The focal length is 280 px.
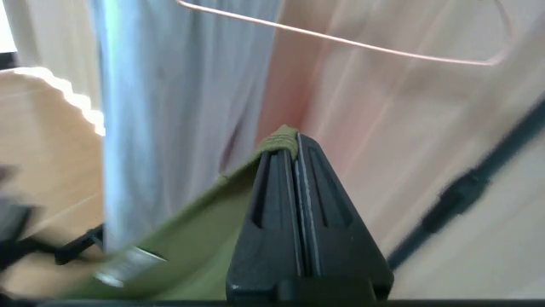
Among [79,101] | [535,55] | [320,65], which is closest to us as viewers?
[535,55]

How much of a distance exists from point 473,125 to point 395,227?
0.32 m

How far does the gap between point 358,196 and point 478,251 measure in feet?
0.97

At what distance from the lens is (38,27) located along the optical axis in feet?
3.37

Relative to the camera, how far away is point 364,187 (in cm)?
70.0

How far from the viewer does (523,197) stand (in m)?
0.54

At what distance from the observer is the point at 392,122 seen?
587mm

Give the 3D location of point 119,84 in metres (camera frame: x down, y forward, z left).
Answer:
(-0.100, 0.398, 0.219)

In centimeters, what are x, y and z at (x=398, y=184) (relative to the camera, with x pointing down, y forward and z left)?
(7.3, 64.8, -30.4)

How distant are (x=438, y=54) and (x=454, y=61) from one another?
32 millimetres

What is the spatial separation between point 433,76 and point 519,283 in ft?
1.77

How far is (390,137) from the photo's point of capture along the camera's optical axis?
60.6 cm

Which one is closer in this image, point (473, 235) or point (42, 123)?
point (473, 235)

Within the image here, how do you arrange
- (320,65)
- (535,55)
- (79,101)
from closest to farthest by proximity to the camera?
1. (535,55)
2. (320,65)
3. (79,101)

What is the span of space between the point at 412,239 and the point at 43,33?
1368 mm

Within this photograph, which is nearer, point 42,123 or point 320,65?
point 320,65

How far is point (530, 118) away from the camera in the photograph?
0.866ft

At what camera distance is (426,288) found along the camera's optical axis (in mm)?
767

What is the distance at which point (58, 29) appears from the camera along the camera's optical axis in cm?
98.2

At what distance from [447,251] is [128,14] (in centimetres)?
82.1

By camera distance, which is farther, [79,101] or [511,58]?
[79,101]

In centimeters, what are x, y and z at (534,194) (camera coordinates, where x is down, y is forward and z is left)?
(8.0, 52.8, -51.4)

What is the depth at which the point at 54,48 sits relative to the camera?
3.431 feet
